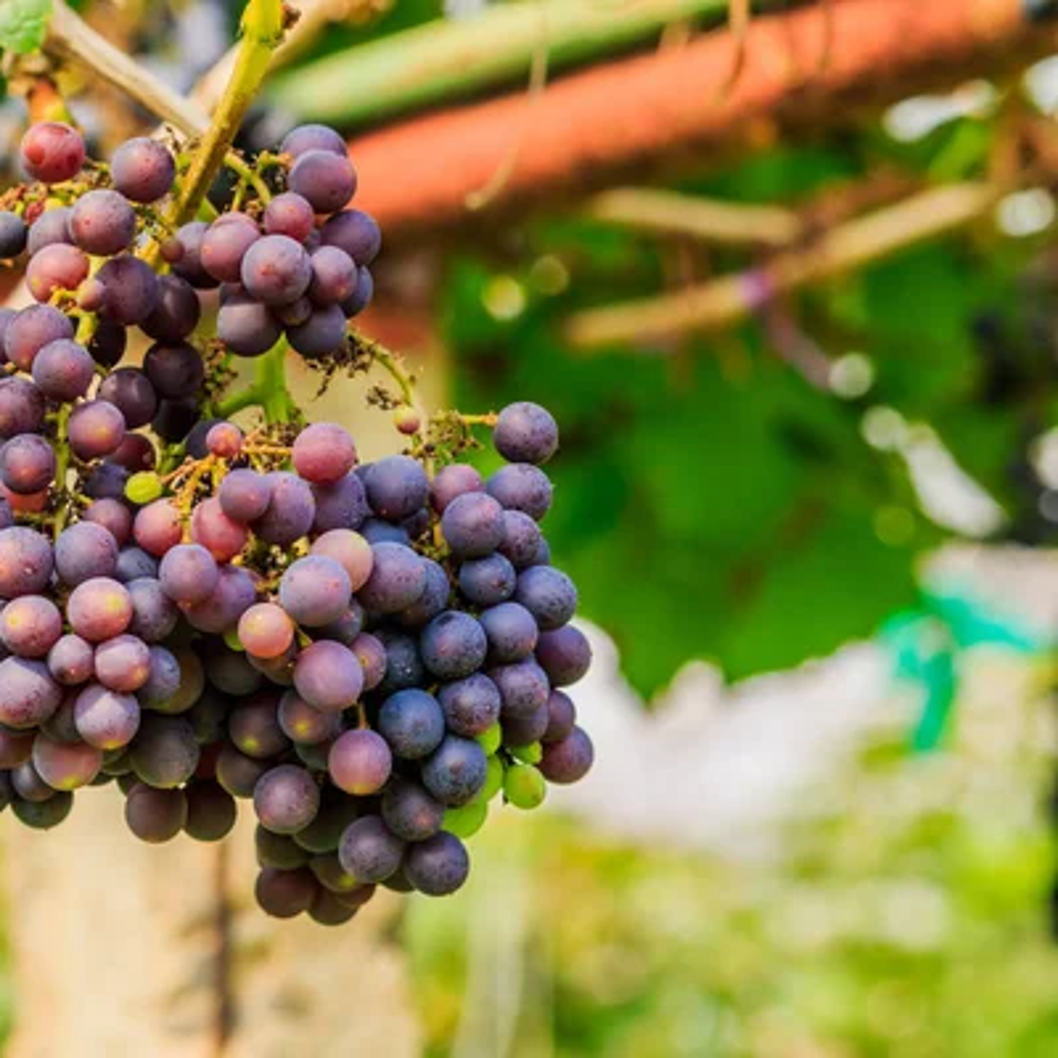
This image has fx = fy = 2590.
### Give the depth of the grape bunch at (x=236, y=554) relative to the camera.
54.3 centimeters

